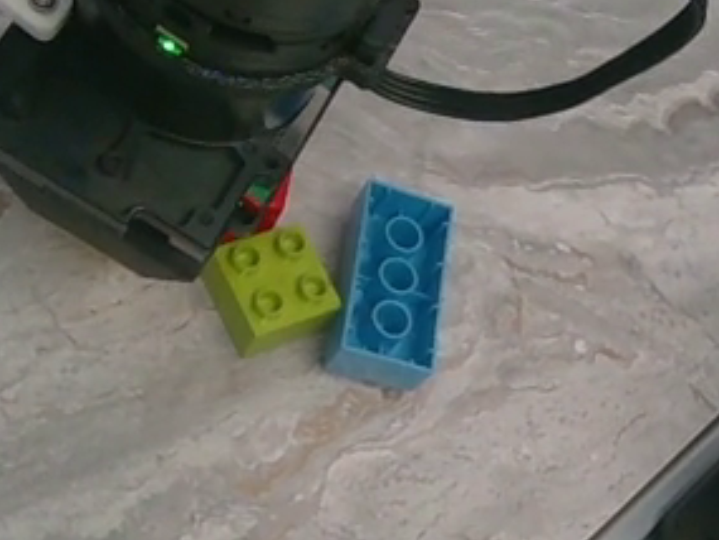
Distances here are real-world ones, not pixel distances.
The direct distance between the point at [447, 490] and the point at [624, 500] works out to 2.7 in.
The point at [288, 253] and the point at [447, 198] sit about 3.4 in from each other.
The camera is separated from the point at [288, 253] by 12.3 in.
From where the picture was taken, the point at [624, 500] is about 13.5 in away.
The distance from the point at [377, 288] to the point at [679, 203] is 6.3 in.
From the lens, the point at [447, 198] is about 14.8 in away.
